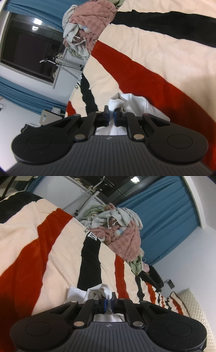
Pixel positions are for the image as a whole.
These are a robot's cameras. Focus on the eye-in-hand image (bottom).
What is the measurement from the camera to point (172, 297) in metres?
1.262

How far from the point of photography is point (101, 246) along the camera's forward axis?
537 millimetres

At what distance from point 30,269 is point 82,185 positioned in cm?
157.6

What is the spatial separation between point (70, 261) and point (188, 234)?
2.551m

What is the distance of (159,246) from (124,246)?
1184mm

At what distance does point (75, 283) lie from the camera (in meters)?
0.257

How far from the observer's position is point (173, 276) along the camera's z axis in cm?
167.8

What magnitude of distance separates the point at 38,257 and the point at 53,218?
0.233 metres

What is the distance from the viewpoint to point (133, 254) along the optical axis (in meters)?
1.259

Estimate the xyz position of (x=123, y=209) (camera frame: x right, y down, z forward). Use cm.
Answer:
(19.0, -83.0, 118.2)

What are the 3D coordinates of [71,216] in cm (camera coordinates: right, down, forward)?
(-18.3, -26.6, 41.8)

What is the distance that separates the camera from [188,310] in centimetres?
105.9

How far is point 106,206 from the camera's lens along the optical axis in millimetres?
1102

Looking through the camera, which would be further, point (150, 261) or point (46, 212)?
point (150, 261)

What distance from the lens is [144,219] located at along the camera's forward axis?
1.487m

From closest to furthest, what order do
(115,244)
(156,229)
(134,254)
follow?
(115,244) → (134,254) → (156,229)

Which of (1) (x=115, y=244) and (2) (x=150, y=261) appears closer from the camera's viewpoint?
(1) (x=115, y=244)
